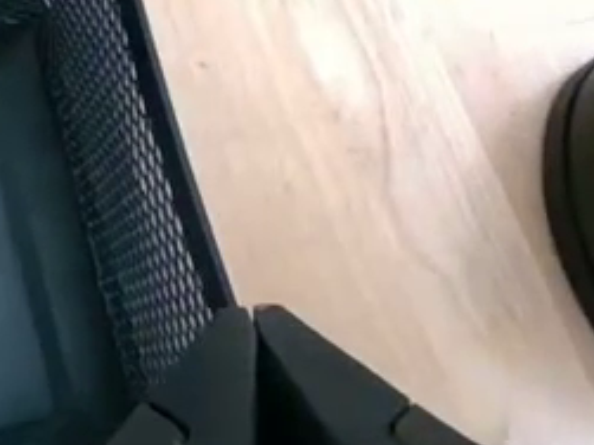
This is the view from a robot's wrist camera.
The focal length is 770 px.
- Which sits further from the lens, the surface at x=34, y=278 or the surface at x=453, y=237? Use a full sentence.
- Between the surface at x=453, y=237 and the surface at x=34, y=278, the greater distance from the camera belongs to the surface at x=453, y=237.
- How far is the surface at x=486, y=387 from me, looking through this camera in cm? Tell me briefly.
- The scene depth at the surface at x=486, y=387 is 19.9 centimeters.
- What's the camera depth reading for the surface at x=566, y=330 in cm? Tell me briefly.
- The surface at x=566, y=330 is at a depth of 22.0 centimeters.
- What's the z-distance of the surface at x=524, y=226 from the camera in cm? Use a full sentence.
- Relative to the camera, the surface at x=524, y=226 sits at a depth of 22.2 centimeters.
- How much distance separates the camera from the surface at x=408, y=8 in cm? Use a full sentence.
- The camera is separated from the surface at x=408, y=8 by 22.0 centimeters.
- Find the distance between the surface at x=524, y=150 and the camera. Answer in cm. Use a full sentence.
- The distance from the camera to the surface at x=524, y=150 is 23.0 centimeters.
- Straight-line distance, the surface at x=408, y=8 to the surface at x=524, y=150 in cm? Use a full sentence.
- distance from the surface at x=408, y=8 to the surface at x=524, y=150 is roughly 5.2 centimeters
